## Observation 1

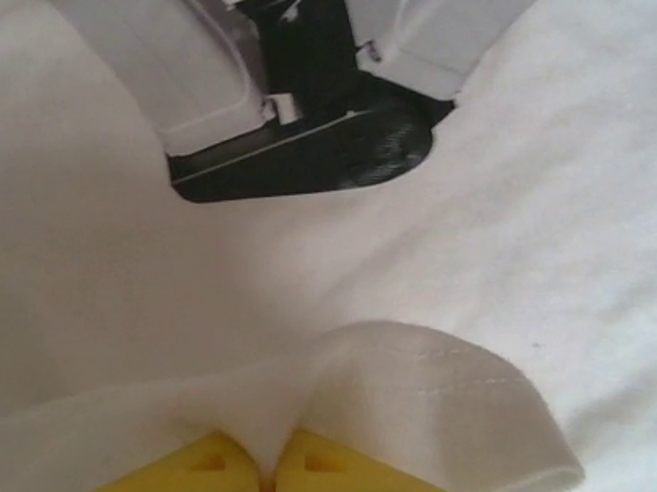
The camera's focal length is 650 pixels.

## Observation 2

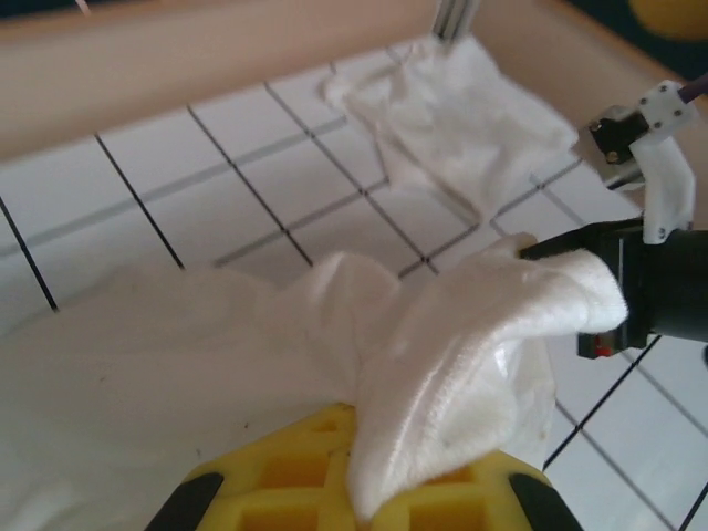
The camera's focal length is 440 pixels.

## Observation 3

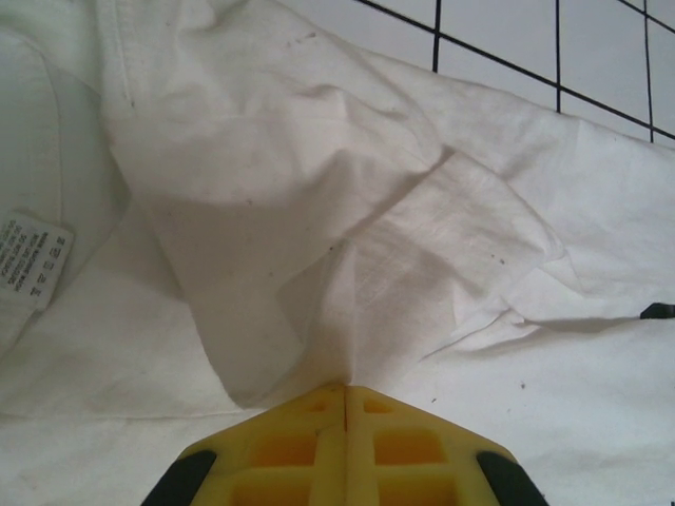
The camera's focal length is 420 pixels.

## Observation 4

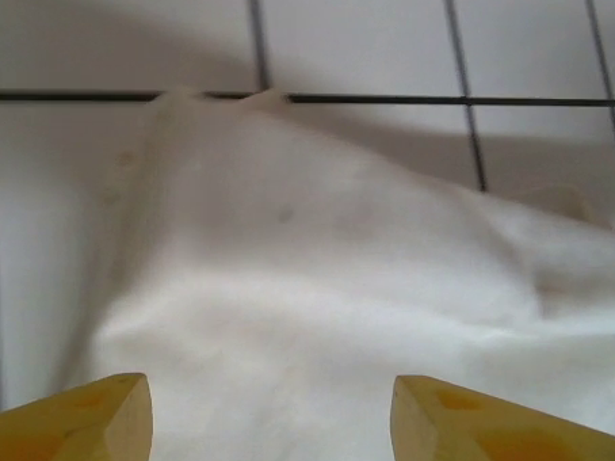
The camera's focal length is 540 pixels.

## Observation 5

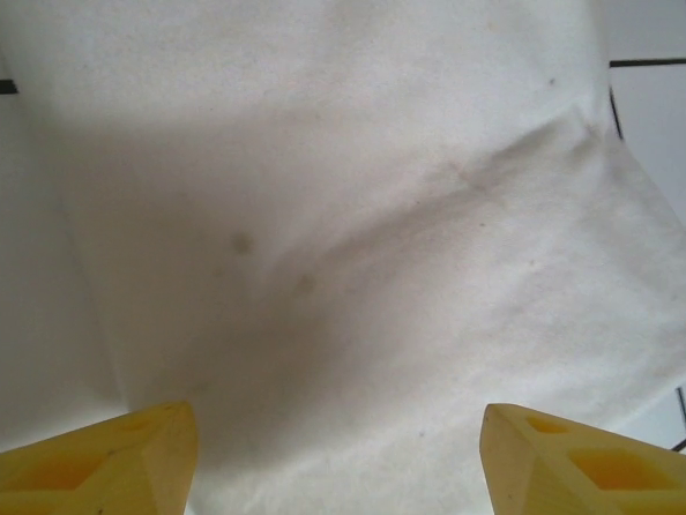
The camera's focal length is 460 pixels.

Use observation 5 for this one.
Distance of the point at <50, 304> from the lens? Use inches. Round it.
About 5 inches
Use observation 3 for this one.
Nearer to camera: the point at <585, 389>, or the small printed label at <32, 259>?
The small printed label at <32, 259>
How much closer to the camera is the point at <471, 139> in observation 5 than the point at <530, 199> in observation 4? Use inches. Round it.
3 inches
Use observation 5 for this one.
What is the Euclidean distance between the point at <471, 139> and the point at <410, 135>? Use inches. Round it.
About 1 inch
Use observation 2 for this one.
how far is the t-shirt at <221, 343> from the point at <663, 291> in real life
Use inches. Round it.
About 12 inches
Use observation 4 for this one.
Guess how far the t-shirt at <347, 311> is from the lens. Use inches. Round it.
About 7 inches
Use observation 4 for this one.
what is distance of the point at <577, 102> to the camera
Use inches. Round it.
About 11 inches
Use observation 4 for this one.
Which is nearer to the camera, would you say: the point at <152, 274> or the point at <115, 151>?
The point at <152, 274>
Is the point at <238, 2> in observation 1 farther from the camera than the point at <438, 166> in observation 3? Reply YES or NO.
NO
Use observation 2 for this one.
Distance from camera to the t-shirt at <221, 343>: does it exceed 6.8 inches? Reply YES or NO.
YES
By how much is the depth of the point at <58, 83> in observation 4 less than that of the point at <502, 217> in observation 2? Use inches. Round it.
13 inches
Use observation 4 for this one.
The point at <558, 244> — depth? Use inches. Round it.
About 7 inches
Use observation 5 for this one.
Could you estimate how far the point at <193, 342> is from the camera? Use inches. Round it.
About 5 inches
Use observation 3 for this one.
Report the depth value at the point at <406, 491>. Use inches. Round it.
About 2 inches
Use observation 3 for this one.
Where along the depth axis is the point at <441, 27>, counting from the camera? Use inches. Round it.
About 10 inches
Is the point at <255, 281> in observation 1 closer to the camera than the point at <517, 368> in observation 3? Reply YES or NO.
YES
